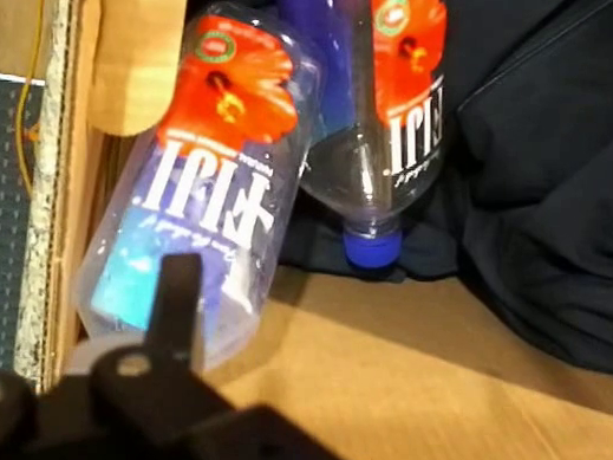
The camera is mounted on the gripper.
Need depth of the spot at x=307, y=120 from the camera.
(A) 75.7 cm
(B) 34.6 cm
(B) 34.6 cm
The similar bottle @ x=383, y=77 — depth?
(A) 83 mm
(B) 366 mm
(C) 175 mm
(B) 366 mm
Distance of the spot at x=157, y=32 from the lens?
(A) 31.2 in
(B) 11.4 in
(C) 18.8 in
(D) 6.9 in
(B) 11.4 in
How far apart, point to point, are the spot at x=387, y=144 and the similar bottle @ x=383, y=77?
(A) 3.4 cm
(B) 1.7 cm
(A) 3.4 cm
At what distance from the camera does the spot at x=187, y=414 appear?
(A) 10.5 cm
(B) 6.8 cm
(A) 10.5 cm
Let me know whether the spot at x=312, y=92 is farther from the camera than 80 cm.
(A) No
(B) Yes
(A) No
